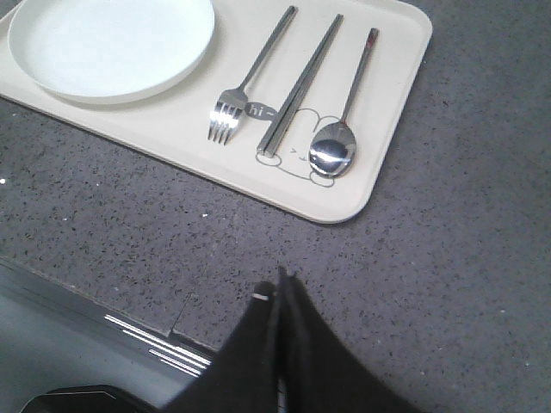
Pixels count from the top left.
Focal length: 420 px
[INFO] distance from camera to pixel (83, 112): 0.364m.
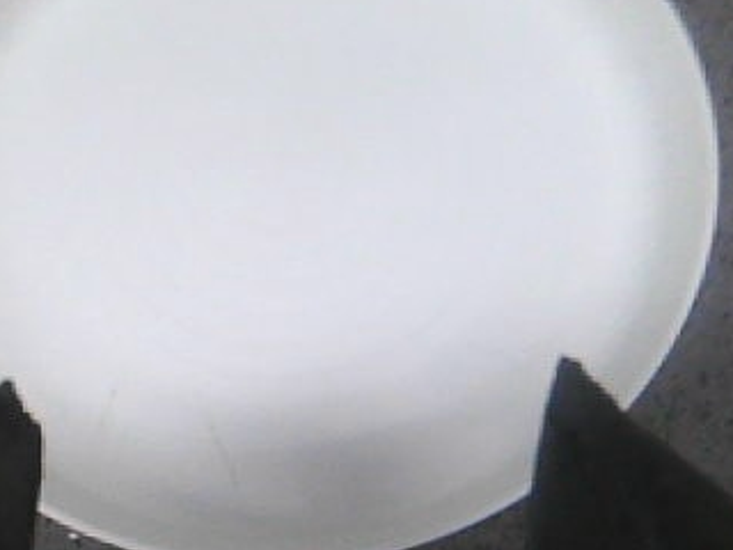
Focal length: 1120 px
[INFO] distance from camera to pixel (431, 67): 0.271m.
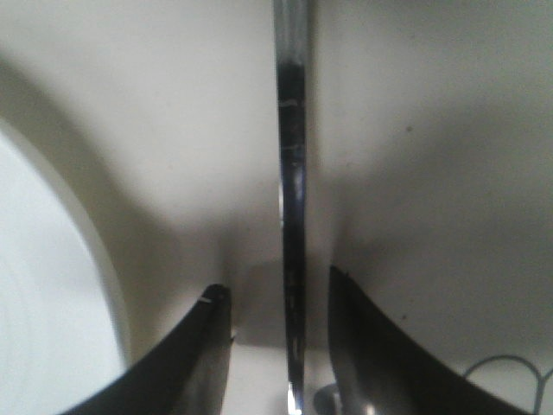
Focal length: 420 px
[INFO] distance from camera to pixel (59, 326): 0.137m.
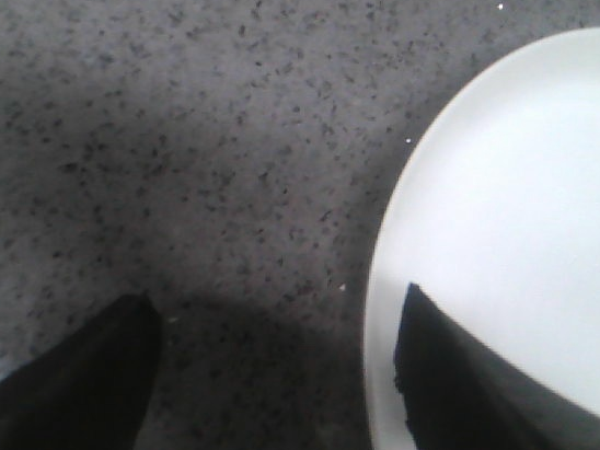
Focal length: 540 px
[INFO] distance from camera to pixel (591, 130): 0.178m.
